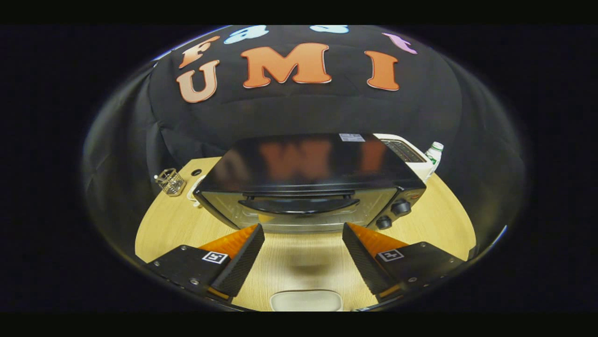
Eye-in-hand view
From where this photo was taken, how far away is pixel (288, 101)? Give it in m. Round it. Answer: Roughly 0.58 meters.
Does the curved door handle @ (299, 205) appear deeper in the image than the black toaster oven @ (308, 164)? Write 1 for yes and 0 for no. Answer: 0
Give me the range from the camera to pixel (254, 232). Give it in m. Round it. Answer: About 0.13 meters.
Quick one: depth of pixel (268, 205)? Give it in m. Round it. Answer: The camera is 0.19 meters from pixel (268, 205).
